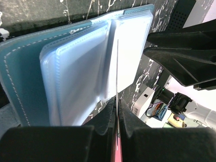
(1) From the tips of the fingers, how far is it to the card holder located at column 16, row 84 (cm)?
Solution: The fingertips are 9 centimetres from the card holder located at column 16, row 84.
